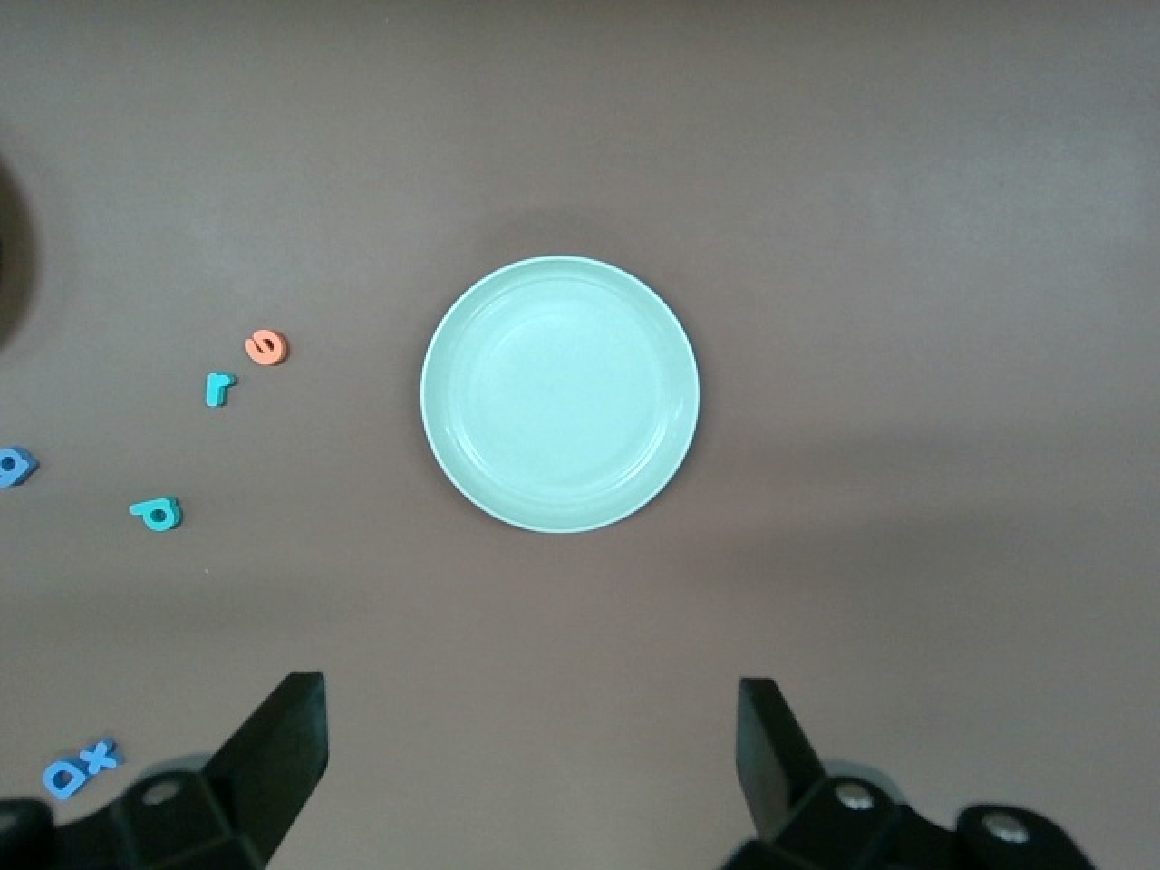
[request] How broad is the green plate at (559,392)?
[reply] 20.0cm
